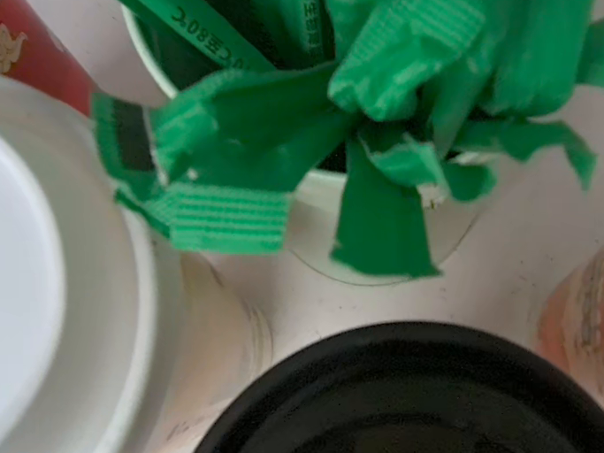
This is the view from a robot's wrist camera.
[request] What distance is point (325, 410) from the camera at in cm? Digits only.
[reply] 9.2
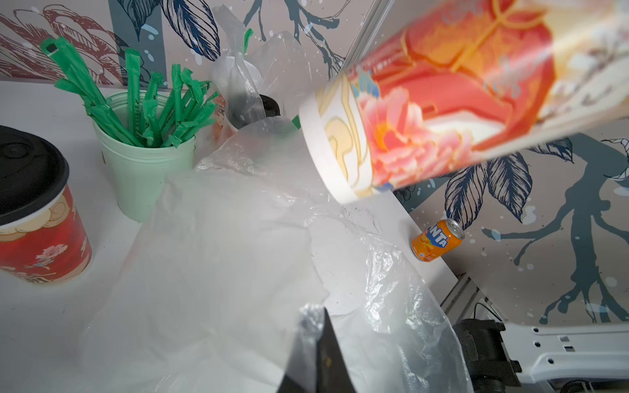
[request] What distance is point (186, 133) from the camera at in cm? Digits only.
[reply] 26.9
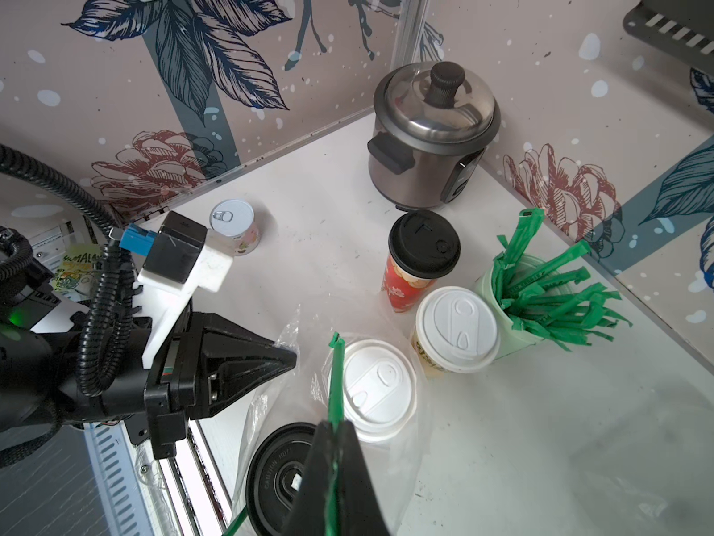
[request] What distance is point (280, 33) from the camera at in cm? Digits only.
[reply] 53.9
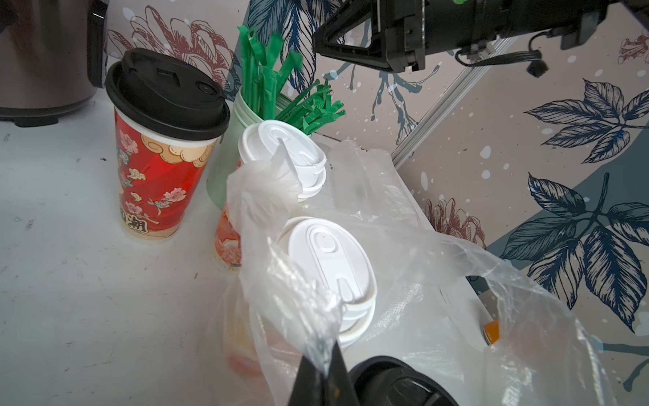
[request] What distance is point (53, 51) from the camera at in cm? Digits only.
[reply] 25.2
